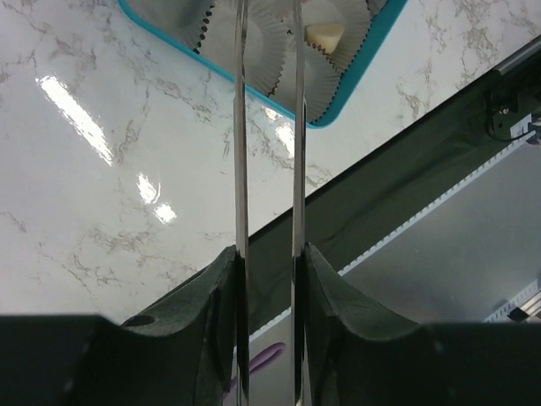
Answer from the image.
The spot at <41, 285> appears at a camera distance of 316 millimetres.
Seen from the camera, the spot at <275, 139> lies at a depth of 342 millimetres.
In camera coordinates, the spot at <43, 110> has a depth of 260 millimetres.
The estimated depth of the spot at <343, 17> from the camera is 293 millimetres.
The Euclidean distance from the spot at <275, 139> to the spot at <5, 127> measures 219 millimetres.
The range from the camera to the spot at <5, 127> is 257 millimetres.
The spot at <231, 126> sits 319 millimetres from the camera.
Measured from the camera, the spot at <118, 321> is 362 millimetres away.
